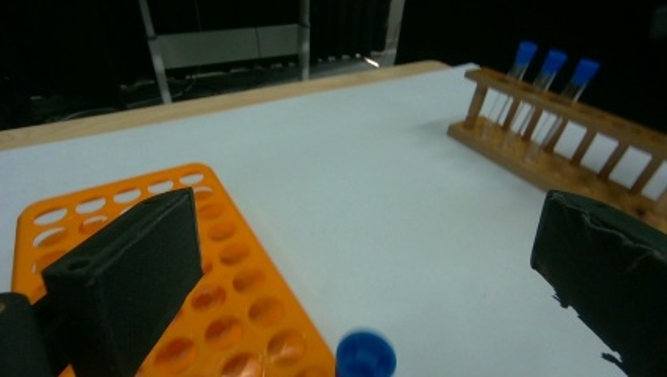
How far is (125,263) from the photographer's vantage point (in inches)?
2.41

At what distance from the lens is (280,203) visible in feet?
1.05

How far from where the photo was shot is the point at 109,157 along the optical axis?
14.06 inches

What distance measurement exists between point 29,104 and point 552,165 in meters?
2.10

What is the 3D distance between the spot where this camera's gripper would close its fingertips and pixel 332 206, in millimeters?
207

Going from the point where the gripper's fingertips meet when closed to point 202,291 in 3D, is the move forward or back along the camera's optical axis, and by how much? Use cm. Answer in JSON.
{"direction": "forward", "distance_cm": 7.0}

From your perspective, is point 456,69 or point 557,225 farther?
point 456,69

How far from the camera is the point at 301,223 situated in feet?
0.98

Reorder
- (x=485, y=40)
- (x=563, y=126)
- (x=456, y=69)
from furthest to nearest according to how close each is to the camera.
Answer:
(x=485, y=40)
(x=456, y=69)
(x=563, y=126)

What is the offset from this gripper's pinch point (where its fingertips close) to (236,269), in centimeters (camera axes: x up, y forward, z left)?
(-3.9, 8.3, 6.5)

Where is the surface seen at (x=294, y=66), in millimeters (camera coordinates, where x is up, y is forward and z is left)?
(866, 2408, 274)

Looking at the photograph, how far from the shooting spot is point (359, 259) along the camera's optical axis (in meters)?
0.27

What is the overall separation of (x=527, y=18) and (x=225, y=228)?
119.3cm

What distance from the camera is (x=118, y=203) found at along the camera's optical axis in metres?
0.24

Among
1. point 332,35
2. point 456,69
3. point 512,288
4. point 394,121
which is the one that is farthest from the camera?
point 332,35

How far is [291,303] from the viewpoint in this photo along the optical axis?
0.18m

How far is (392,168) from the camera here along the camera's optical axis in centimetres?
37.8

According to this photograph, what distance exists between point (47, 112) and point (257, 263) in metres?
2.01

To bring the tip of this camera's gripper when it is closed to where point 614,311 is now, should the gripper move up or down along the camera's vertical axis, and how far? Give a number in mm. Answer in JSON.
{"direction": "down", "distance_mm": 16}

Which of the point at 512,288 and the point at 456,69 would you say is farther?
the point at 456,69

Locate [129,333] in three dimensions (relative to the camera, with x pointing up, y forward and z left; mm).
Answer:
(-27, 63, 38)

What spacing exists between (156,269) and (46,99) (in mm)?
2195

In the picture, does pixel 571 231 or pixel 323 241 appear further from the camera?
pixel 323 241

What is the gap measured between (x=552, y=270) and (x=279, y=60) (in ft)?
8.17

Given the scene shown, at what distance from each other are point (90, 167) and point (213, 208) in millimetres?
193

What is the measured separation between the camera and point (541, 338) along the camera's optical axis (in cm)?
22.7

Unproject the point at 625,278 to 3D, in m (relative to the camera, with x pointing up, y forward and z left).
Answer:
(-0.017, 0.063, -0.054)
